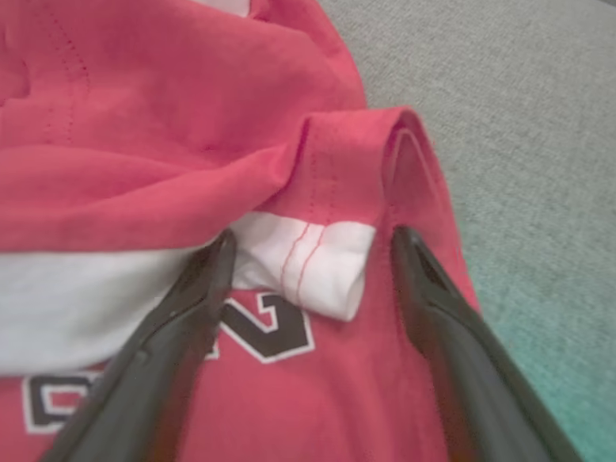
<question>Hey, how wide's the black lettering, in metres? Return JSON.</question>
<answer>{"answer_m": 0.017}</answer>
